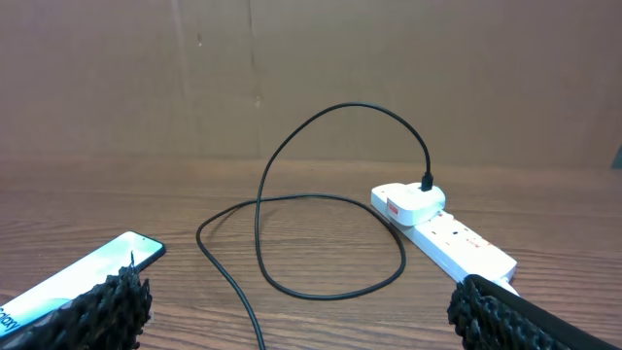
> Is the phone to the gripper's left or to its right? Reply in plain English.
Going by the photo, left.
